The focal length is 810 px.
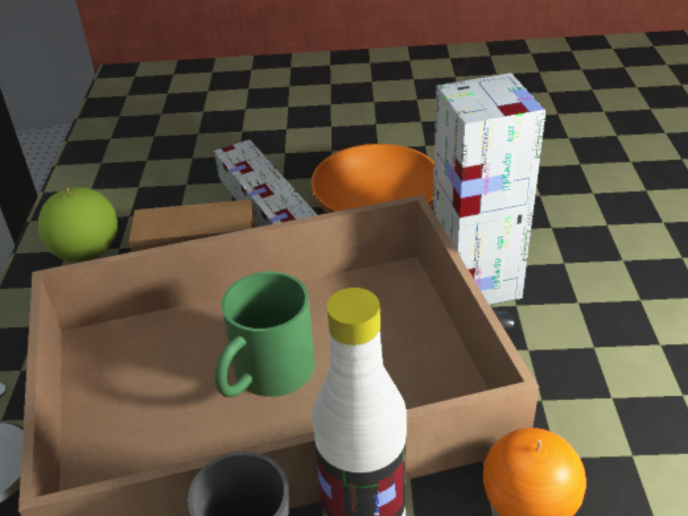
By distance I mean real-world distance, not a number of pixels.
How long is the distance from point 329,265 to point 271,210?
92 mm

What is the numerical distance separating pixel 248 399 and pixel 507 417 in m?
0.22

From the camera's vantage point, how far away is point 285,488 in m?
0.52

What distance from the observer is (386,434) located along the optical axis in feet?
1.64

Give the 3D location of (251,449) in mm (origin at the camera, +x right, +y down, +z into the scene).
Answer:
(-66, 137, 578)

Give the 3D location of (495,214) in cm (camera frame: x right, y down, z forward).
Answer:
(13.3, -3.8, 71.7)

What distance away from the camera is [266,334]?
0.66m

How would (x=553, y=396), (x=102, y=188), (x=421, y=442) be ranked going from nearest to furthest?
(x=421, y=442), (x=553, y=396), (x=102, y=188)

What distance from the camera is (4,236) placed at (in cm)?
144.5

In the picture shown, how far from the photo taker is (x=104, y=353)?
757mm

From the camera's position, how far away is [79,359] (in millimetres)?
752

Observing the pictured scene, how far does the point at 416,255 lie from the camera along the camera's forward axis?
84.3 centimetres

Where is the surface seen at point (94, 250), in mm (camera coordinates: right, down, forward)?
(-261, -8, 838)

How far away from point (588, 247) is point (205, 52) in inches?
26.43

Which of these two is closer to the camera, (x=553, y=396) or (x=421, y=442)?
(x=421, y=442)

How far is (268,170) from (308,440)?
408 millimetres

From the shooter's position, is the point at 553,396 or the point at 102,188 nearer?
the point at 553,396

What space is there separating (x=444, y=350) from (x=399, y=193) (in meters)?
0.25

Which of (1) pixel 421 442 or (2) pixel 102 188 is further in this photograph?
(2) pixel 102 188

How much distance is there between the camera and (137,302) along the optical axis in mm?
786

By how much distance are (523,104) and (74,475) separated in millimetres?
475

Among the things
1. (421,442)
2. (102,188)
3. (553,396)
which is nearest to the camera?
(421,442)

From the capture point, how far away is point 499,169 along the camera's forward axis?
687mm
